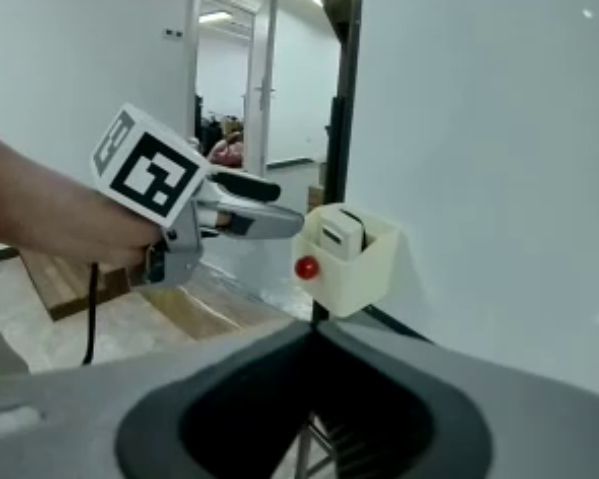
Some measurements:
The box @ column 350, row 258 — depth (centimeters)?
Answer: Approximately 36.3 centimeters
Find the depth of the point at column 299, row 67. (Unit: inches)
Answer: Approximately 153.7 inches
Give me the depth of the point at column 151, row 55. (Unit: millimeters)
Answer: Approximately 2278 millimeters
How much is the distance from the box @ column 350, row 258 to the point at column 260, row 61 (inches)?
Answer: Approximately 121.7 inches
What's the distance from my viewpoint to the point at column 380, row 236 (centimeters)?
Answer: Approximately 38.6 centimeters
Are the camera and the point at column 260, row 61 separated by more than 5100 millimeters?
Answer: No
